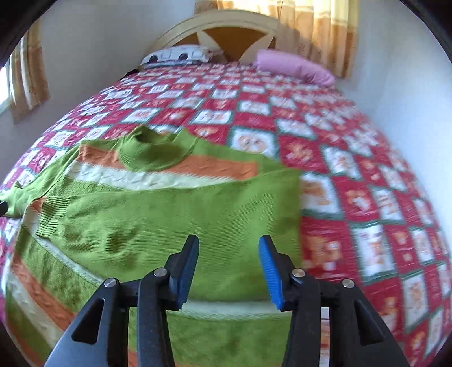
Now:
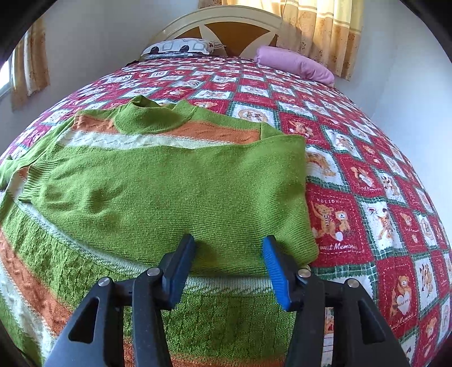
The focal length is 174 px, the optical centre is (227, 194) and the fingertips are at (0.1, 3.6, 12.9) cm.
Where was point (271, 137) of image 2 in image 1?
[267, 173]
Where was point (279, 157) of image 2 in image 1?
[275, 194]
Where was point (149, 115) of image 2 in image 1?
[152, 152]
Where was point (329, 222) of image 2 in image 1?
[321, 253]
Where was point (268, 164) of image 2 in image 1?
[264, 201]
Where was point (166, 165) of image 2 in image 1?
[172, 207]
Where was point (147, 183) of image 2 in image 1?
[157, 225]
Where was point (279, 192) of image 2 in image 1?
[274, 229]
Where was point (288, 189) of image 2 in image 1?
[282, 225]
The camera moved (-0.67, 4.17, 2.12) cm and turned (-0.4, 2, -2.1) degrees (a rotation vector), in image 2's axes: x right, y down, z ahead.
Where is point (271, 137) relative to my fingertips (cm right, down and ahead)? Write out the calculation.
Same point in image 1: (267, 173)
Lens distortion: too large to triangulate
Estimated depth ≈ 19.3 cm
Right of the camera ≈ 5.1 cm
Down from the camera ≈ -6.7 cm
Offset = (right, down, depth) - fingertips = (5.1, -6.7, 19.3) - (0.1, 3.6, 12.9) = (5.0, -10.3, 6.4) cm
If I closed now, would that point be between the fingertips? no
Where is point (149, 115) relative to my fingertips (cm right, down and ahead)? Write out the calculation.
Same point in image 1: (152, 152)
Lens distortion: too large to triangulate
Estimated depth ≈ 20.7 cm
Right of the camera ≈ -10.9 cm
Down from the camera ≈ -11.0 cm
Offset = (right, down, depth) - fingertips = (-10.9, -11.0, 20.7) - (0.1, 3.6, 12.9) = (-11.0, -14.6, 7.8) cm
If I closed now, would that point be between the fingertips? no
